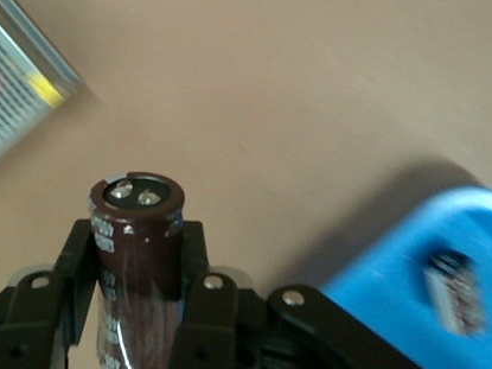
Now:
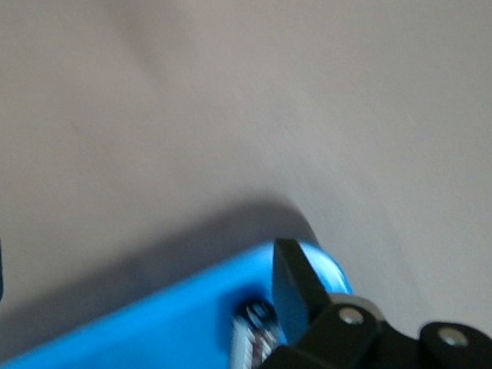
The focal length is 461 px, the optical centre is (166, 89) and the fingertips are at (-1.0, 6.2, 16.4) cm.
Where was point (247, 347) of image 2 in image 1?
[446, 291]
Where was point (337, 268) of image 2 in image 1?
out of view
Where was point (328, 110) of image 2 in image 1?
[451, 71]
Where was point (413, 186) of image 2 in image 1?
out of view
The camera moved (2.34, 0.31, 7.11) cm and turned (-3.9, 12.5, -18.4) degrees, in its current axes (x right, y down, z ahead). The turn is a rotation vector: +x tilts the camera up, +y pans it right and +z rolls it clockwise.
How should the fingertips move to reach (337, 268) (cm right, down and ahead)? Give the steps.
Same point in image 1: out of view, so can't triangulate
Depth ≈ 25.5 cm
Right of the camera ≈ 9.6 cm
Down from the camera ≈ 10.0 cm
From the fingertips = (right, down, depth) − fingertips = (9.6, 10.0, 25.5) − (-1.0, 6.2, 16.4) = (10.6, 3.8, 9.1) cm
If I closed now, would that point be between the fingertips? no
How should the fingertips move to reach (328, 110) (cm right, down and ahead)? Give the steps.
Same point in image 1: (451, 71)
Lens distortion: small
Without the rotation = (451, 71) rotated by (3.9, -12.5, 18.4) degrees = (325, 110)
Parallax in x = 325 − 328 = -3 px, too small to triangulate
Depth ≈ 26.5 cm
Right of the camera = (x − centre x) × depth ÷ focal length = (328 − 166) × 26.5 ÷ 461 = 9.3 cm
Down from the camera = (y − centre y) × depth ÷ focal length = (110 − 89) × 26.5 ÷ 461 = 1.2 cm
From the fingertips = (right, down, depth) − fingertips = (9.3, 1.2, 26.5) − (-1.0, 6.2, 16.4) = (10.3, -5.0, 10.1) cm
If I closed now, would that point be between the fingertips? no
